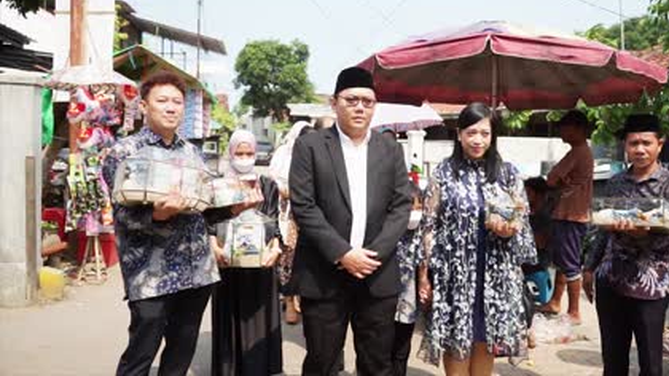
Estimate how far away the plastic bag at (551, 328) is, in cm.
533.2
